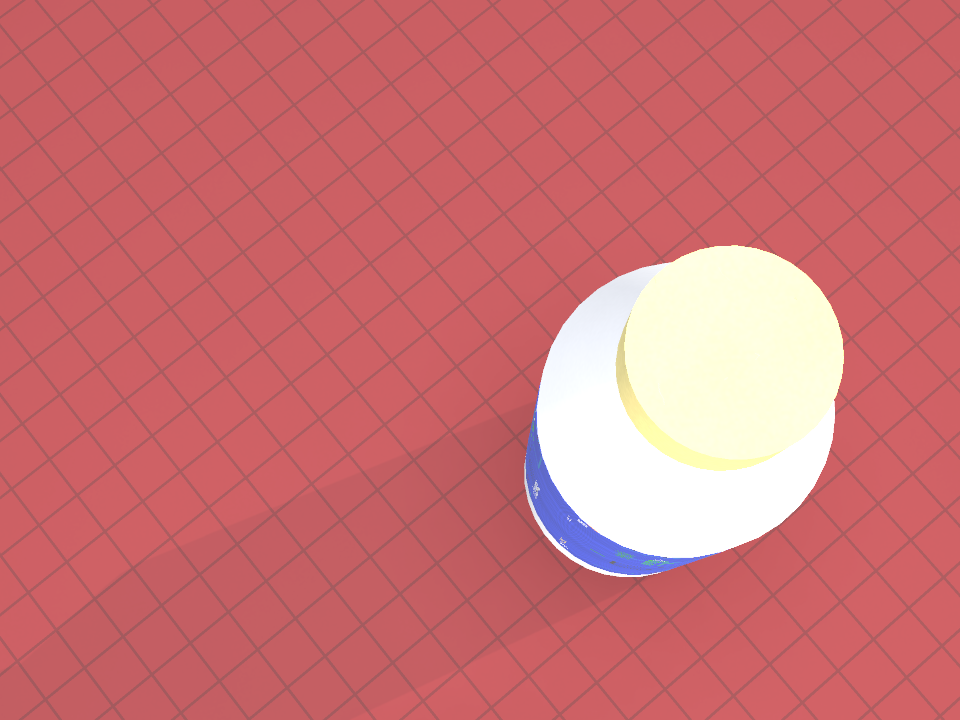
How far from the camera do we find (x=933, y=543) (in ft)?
1.050

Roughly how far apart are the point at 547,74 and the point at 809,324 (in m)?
0.178

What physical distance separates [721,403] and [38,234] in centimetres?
21.6

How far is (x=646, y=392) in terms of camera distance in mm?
181

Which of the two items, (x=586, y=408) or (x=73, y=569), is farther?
(x=73, y=569)

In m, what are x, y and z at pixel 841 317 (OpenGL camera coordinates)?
(0.090, 0.011, -0.331)

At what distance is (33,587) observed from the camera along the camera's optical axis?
31.9cm

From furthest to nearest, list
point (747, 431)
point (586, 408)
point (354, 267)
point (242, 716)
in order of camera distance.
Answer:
point (354, 267) → point (242, 716) → point (586, 408) → point (747, 431)

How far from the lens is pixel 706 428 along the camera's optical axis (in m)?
0.180

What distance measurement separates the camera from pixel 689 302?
0.184 meters

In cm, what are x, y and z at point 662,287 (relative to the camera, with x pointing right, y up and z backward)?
(2.5, 1.0, -18.4)

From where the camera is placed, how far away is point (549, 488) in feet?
0.816

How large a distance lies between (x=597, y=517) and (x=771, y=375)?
5.0 cm

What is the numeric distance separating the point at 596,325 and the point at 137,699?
16.5 cm

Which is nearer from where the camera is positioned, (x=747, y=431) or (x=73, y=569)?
(x=747, y=431)

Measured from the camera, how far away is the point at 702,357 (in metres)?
0.182

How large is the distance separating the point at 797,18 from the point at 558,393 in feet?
0.570

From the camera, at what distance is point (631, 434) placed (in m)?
0.200

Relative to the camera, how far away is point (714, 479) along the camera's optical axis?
0.656 ft

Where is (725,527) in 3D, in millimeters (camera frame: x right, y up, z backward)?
(39, -27, -214)

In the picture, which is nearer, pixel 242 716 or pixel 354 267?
pixel 242 716

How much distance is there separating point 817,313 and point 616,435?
37mm

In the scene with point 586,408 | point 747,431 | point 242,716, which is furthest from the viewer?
point 242,716
